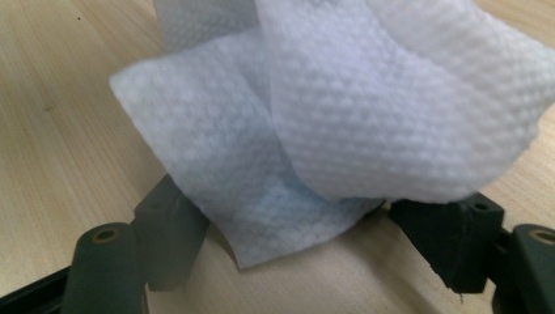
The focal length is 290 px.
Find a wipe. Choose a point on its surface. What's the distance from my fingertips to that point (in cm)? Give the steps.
Where the fingertips would meet: at (299, 173), depth ≈ 11.2 cm
Wipe: at (367, 111), depth ≈ 5.9 cm
Forward = object depth − fingertip depth = 5.9 − 11.2 = -5.3 cm
Right of the fingertips ≈ 1.0 cm
Down from the fingertips ≈ -1.6 cm
Total distance = √(forward² + right² + down²) = √((-5.3)² + 1.0² + (-1.6)²) = 5.6 cm
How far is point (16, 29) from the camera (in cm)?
16.2
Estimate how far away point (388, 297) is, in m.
0.091
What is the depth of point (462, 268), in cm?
6.6
